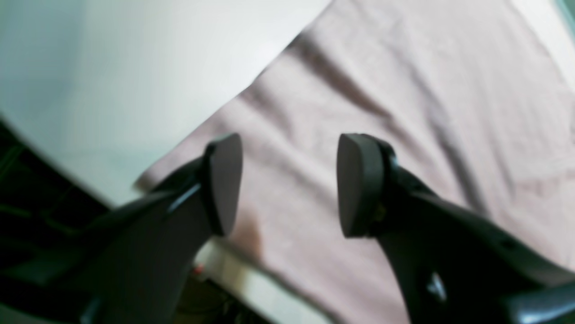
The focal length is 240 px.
### Estimate the extra distance from the camera to the surface at <128, 177> compared with the surface at <170, 186>. Answer in millimeters. A rough figure will do. Leave out the unit.
68

### What's the distance between the surface at <467, 98> and the surface at <294, 290> in millimeters? A rough figure will do. Leave out the unit.
236

### Along the viewing direction, how far away is the surface at <55, 55> in millimeters? A rough figure will do. Leave out the unit.
137

### camera to the surface at <372, 117> distance pls
Answer in millimeters. A rough figure will do. Leave out the unit.
199

### The surface at <467, 98> is how far from the camera in millimeters? A rough figure will do. Leave out the unit.
235

